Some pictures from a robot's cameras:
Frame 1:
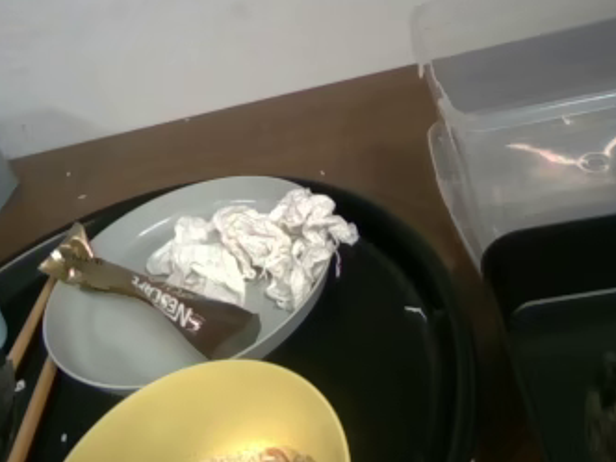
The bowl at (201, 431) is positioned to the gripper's left.
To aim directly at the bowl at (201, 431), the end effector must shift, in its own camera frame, down.
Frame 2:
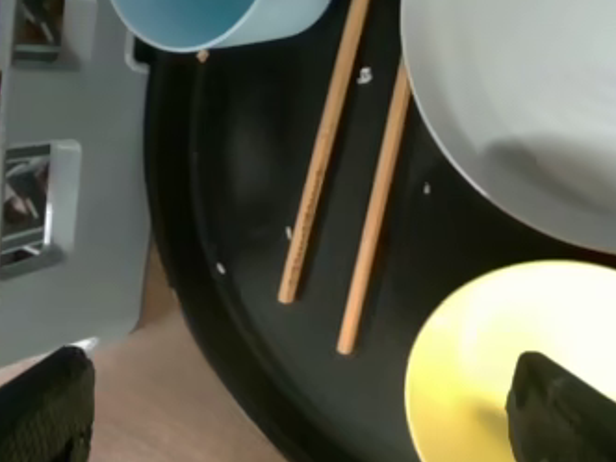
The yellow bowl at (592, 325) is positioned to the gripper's right.
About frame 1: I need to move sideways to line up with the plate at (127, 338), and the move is four inches left.
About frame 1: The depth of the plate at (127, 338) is fourteen inches.
